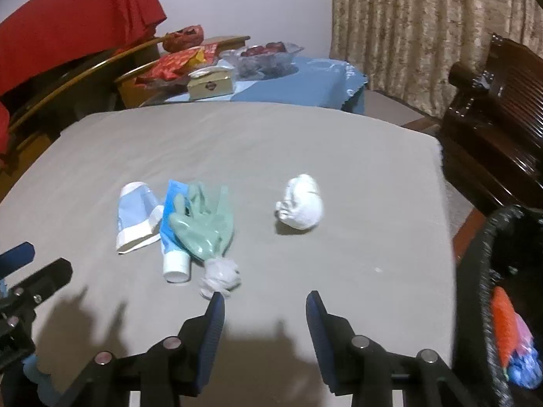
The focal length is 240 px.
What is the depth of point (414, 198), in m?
0.27
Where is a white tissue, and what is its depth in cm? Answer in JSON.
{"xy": [300, 210], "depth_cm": 22.4}
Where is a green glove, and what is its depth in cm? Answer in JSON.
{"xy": [205, 231], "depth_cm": 21.9}
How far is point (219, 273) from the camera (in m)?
0.20
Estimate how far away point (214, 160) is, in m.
0.35
